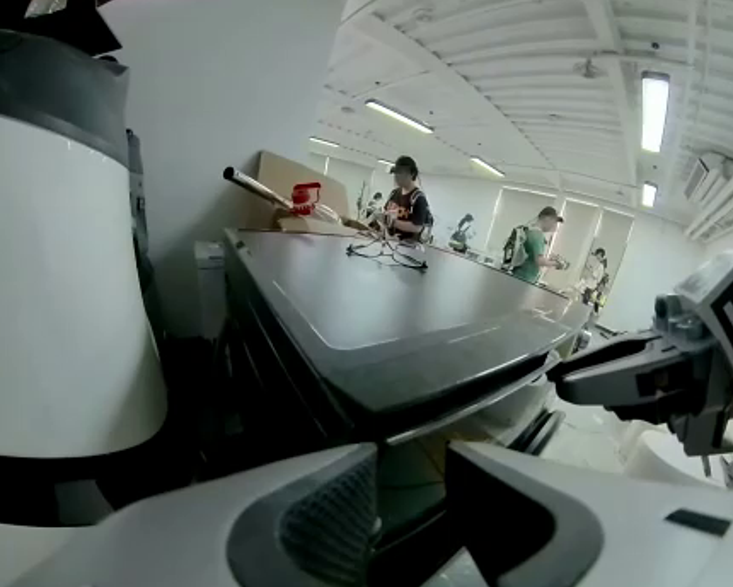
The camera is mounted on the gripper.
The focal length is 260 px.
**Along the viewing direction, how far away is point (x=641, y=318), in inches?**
122.3

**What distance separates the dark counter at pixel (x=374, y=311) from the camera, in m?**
0.224

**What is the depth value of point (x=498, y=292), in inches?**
15.0

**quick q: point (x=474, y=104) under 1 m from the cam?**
no

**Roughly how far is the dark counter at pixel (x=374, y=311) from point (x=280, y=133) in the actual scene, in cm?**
147.9

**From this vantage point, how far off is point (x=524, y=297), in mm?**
387

